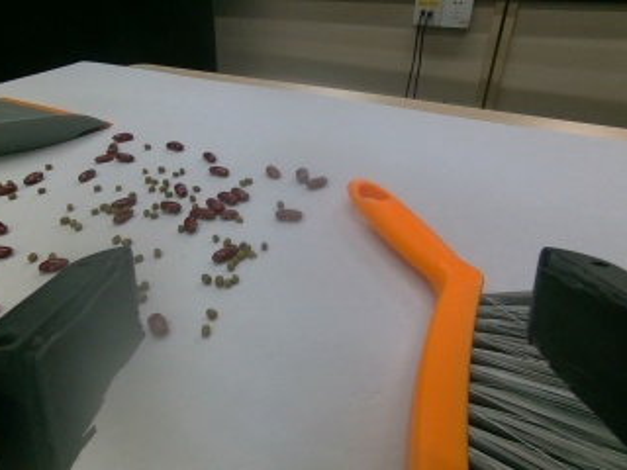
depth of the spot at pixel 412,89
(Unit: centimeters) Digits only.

146.7

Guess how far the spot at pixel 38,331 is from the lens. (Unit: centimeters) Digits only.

6.1

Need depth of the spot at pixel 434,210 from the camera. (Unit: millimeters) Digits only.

263

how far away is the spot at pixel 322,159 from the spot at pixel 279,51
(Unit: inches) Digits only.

57.1

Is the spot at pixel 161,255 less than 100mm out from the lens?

no

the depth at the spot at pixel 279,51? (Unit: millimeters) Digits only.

1616

